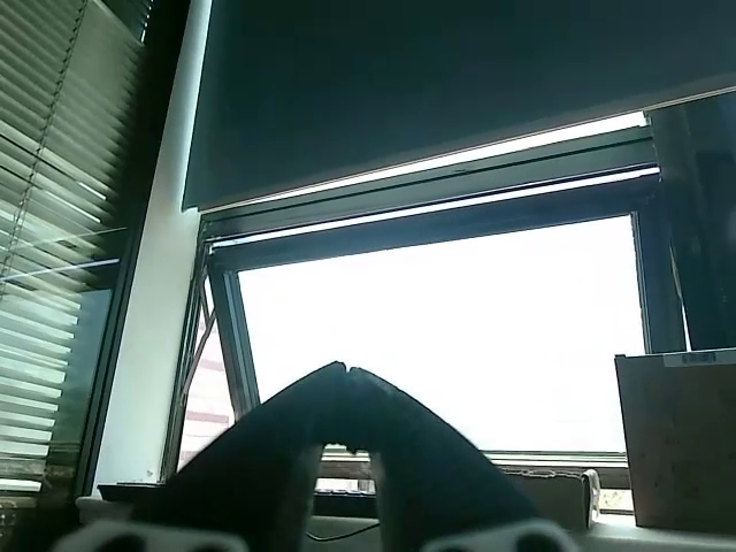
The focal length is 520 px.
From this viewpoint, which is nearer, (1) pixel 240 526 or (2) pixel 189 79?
(1) pixel 240 526

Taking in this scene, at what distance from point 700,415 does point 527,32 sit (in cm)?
53.4

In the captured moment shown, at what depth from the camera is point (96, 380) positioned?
31.29 inches

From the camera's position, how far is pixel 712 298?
66.0cm

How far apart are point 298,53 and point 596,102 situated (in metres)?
0.515

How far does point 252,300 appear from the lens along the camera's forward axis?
3.460 ft

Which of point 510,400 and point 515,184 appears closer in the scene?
point 515,184

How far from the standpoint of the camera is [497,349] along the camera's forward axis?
3.080 feet

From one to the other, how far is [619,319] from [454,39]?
520 millimetres

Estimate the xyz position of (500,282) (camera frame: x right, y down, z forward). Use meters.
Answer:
(0.211, 0.010, 0.915)

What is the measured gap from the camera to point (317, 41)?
89.7 cm

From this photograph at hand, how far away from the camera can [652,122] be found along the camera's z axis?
0.734 meters

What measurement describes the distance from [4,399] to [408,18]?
81.6cm

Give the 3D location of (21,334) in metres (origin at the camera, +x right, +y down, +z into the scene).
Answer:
(-0.518, 0.083, 0.746)

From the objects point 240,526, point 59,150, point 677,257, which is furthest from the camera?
point 59,150

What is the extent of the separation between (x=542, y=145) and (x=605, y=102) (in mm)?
156

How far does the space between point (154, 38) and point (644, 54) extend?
0.880m

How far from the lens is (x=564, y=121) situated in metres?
0.684

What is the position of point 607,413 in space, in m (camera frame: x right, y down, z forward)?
(0.388, 0.235, 0.893)

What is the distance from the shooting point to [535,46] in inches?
28.17

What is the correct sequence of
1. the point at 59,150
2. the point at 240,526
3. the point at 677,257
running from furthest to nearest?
the point at 59,150, the point at 677,257, the point at 240,526

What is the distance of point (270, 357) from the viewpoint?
1076 mm
